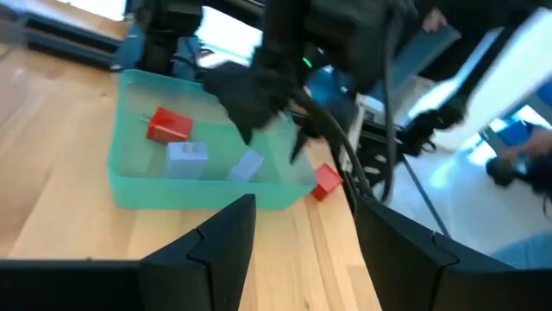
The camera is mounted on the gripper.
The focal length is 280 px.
Q1. Could you work out how far sideways the hand needs to shift to line up with the green tray @ (141, 182)? Roughly is fine.
A1. left by 151 mm

Q2. Looking at this frame, should the TCP go left to align with the blue block @ (186, 154)? Return a boolean.
A2. true

Q3. The blue block @ (186, 154) — how far ahead of the fingertips along the approach axis? Roughly is fine.
A3. 221 mm

Q4. Tool tip moves 300 mm along its heading. Still short of the green tray @ (141, 182) afterwards? Return a boolean.
A4. false

